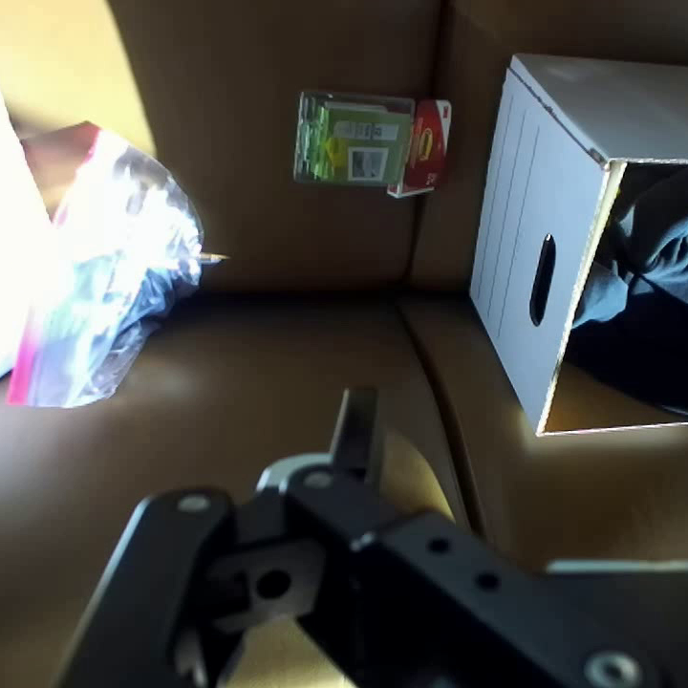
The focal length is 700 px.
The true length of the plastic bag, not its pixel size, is 24.5 cm.
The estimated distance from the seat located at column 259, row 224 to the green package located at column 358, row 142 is 14.5 cm.
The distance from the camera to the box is 71.2 cm.
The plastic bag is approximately 12.9 cm in width.
